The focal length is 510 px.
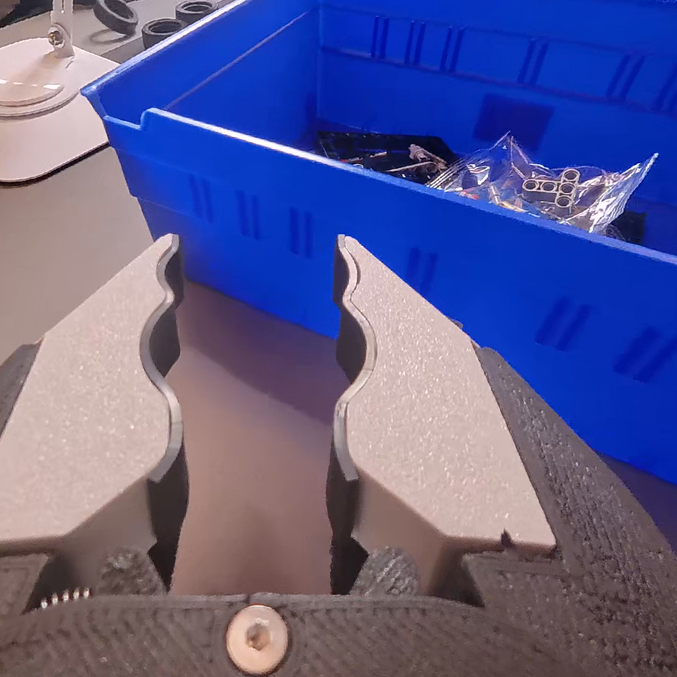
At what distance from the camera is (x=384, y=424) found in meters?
0.082

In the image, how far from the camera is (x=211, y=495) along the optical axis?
19.3 centimetres

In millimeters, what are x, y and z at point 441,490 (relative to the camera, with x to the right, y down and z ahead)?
(13, 20, 74)

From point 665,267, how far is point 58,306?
0.803ft

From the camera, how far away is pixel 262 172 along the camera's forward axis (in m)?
0.174

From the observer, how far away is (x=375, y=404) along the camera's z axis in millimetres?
85

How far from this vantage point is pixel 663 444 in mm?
199

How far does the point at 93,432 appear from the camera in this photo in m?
0.073

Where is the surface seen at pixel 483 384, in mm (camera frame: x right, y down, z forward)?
(23, 7, 92)

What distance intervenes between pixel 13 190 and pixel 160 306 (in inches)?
11.08

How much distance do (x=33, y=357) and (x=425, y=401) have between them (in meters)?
0.067

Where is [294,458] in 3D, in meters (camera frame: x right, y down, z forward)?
(-0.019, 0.046, 0.206)

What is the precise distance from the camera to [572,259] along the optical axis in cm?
15.1

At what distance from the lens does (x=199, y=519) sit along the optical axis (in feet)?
0.614

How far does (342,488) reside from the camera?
0.077m
